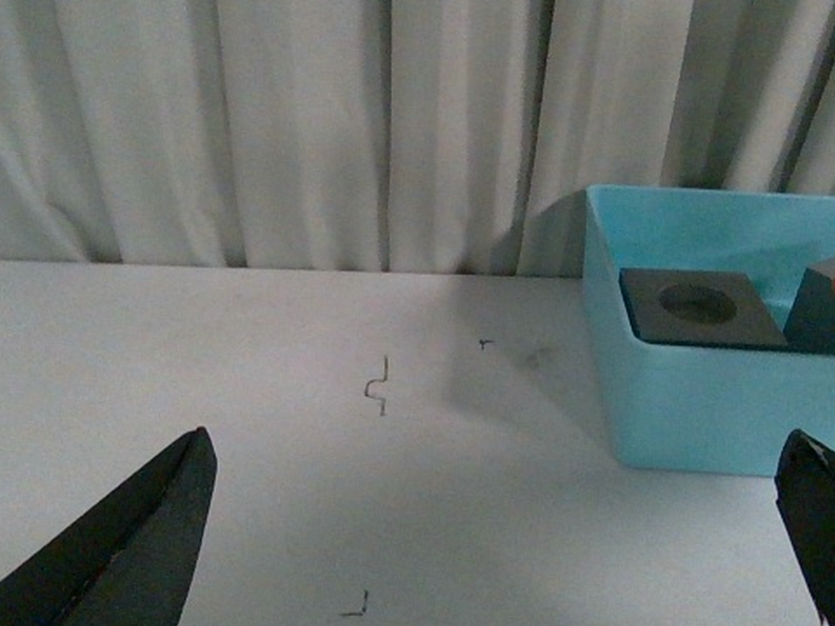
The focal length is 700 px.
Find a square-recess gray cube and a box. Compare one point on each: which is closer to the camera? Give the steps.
Square-recess gray cube: at (675, 306), depth ~ 47.3 cm
Box: at (665, 411), depth ~ 41.6 cm
Comparison: 41.6 < 47.3
Closer: box
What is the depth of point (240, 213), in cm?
62.6
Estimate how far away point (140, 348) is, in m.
0.556
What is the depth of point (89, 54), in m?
0.534
